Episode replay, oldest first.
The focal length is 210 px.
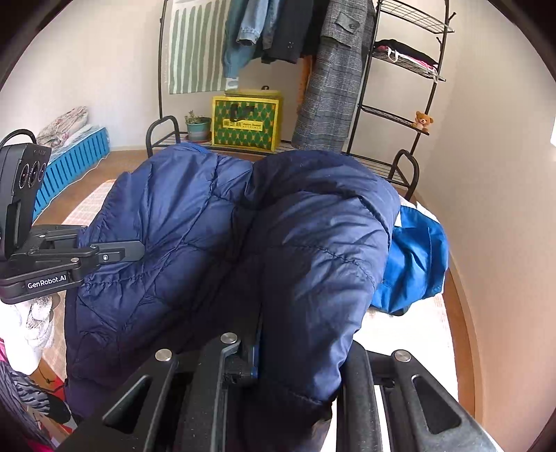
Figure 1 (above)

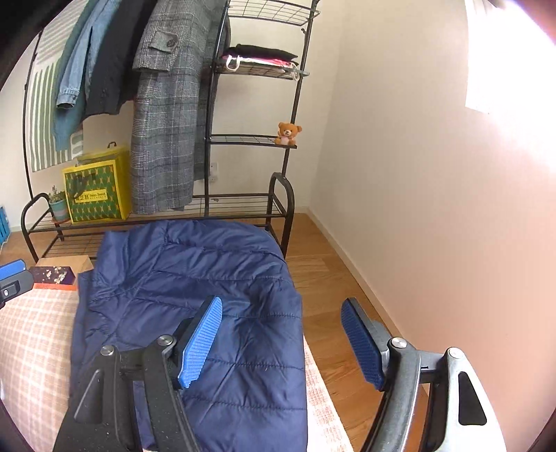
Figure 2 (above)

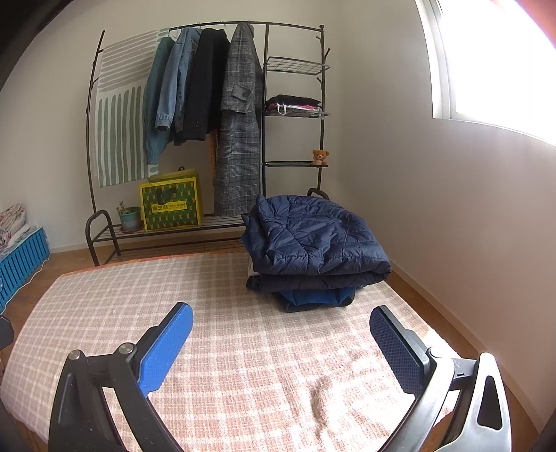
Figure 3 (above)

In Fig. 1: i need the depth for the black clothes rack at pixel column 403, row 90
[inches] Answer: 36.2 in
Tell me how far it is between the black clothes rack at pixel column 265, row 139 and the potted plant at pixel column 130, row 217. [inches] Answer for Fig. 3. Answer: 34.8 in
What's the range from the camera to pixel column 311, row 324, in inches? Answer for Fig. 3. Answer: 16.6 in
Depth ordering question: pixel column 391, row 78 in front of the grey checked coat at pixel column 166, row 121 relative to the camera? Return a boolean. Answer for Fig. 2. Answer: False
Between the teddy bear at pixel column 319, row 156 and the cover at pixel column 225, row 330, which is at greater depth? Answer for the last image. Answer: The teddy bear
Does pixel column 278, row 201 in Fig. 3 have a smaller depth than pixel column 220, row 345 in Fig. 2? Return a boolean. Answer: False
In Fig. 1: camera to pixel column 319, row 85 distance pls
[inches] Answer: 24.9 in
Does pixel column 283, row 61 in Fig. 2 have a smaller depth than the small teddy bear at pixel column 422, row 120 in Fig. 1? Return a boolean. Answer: True
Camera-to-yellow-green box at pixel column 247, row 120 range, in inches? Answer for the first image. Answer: 34.8 in
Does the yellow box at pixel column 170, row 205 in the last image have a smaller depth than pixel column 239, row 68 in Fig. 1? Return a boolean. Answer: False
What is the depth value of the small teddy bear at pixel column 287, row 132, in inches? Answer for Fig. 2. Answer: 30.5 in
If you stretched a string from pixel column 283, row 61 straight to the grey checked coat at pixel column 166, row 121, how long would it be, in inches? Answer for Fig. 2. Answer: 17.9 in
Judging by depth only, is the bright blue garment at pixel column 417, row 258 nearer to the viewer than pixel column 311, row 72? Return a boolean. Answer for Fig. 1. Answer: True
